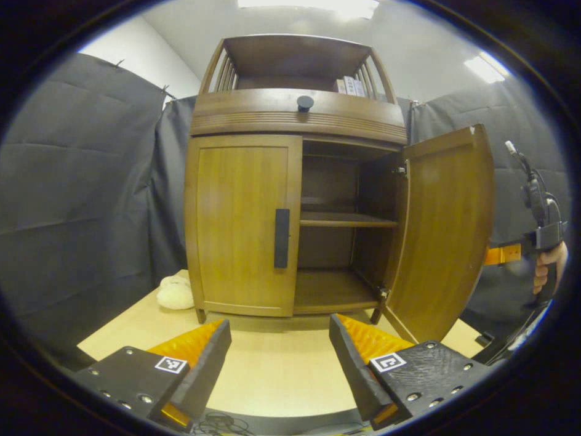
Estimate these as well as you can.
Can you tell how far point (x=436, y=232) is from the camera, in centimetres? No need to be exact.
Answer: Around 38cm.
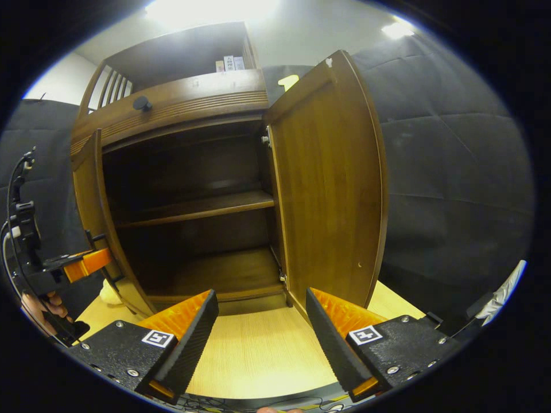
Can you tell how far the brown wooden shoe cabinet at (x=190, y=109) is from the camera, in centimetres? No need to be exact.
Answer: Around 32cm.
